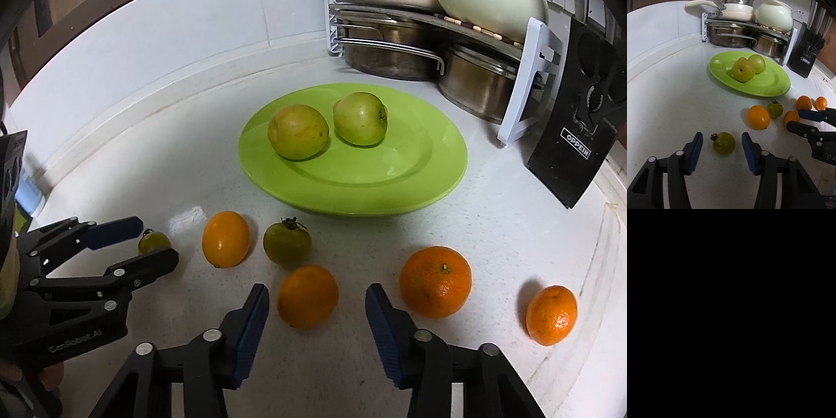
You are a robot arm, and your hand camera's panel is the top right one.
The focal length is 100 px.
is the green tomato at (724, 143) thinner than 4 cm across Yes.
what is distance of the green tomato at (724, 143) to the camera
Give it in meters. 0.108
